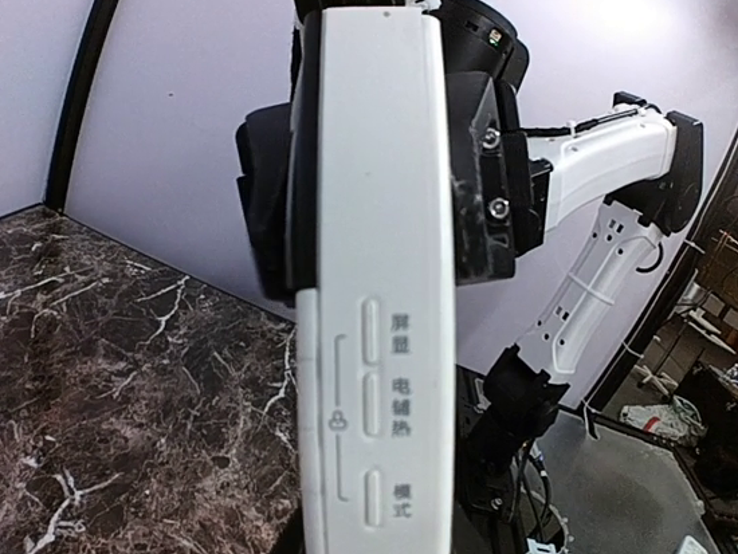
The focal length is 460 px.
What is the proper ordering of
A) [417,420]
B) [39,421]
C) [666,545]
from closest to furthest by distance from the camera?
[417,420] < [39,421] < [666,545]

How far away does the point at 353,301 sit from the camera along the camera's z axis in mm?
68

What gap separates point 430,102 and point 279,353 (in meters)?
0.526

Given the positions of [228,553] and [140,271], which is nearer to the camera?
[228,553]

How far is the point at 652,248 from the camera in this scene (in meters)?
0.402

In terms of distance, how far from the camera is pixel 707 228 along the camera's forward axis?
604mm

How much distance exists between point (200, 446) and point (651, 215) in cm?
47.4

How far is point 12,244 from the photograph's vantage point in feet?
1.613

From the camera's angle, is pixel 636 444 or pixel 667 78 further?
pixel 636 444

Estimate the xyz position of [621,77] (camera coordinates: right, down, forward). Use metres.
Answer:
(0.369, -0.292, 0.560)

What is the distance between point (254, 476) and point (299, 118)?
0.378 metres

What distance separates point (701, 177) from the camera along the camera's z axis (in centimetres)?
35.3

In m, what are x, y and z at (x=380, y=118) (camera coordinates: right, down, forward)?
(0.002, -0.025, 0.070)

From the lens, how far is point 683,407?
113.38 inches

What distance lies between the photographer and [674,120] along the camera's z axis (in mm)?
329

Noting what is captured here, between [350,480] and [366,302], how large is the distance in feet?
0.091

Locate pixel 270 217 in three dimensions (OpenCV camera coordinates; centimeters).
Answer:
(-1.8, -1.1, 8.2)

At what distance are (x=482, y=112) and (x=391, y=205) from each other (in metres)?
0.059

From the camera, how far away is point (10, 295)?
1.355ft

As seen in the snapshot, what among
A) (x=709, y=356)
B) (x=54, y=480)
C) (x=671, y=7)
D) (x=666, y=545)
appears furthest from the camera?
(x=709, y=356)

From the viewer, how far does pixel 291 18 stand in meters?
0.575

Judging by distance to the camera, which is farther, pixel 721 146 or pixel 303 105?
pixel 721 146

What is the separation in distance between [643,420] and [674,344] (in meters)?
1.185
